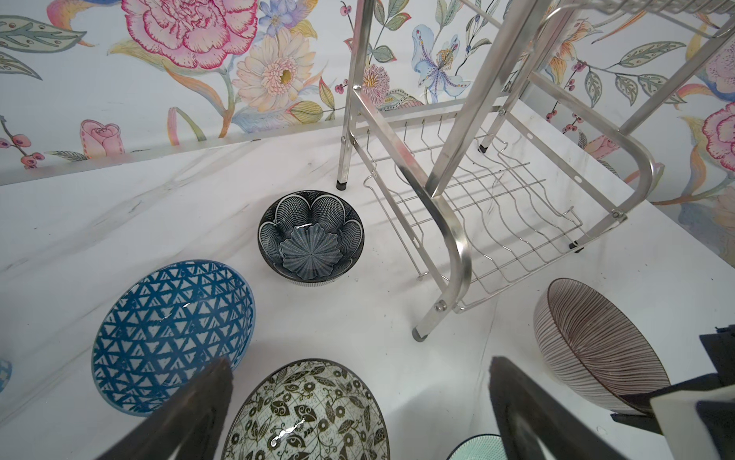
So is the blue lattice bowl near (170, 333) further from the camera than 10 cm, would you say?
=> Yes.
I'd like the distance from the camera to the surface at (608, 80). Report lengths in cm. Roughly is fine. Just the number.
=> 60
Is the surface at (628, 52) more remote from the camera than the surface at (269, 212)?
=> Yes.
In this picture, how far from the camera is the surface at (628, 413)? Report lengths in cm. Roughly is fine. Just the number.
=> 22
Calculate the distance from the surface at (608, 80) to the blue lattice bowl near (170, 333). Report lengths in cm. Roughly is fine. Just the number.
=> 90
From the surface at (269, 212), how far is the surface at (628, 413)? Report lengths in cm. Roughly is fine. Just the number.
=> 36
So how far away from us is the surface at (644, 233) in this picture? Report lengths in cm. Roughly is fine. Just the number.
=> 48
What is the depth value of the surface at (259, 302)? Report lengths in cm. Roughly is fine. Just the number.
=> 30
